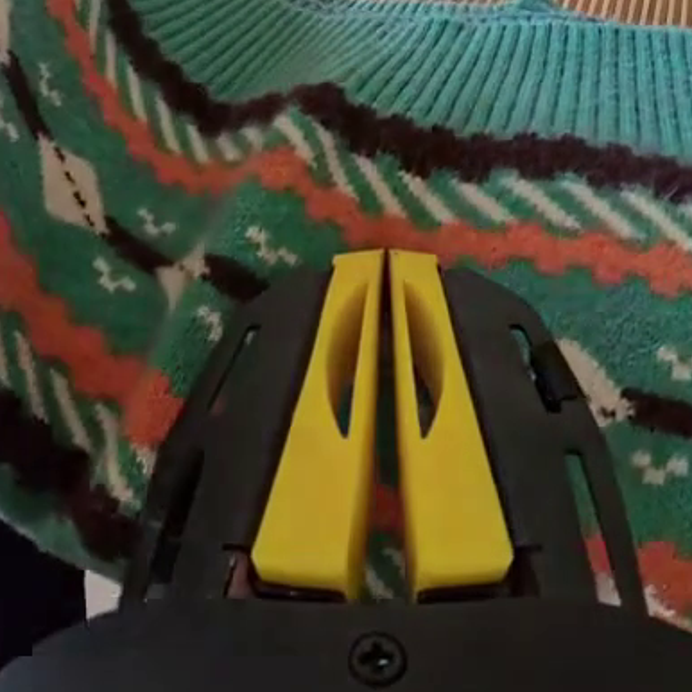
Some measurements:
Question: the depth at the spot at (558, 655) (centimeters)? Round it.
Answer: ~5 centimeters

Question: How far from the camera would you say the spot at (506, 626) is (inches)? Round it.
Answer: ~2 inches

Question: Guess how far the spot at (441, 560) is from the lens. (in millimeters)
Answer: ~65 millimeters

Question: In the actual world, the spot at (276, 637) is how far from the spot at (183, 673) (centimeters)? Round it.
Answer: ~1 centimeter

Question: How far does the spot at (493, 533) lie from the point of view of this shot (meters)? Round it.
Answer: ~0.07 meters

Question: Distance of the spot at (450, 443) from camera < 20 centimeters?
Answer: Yes

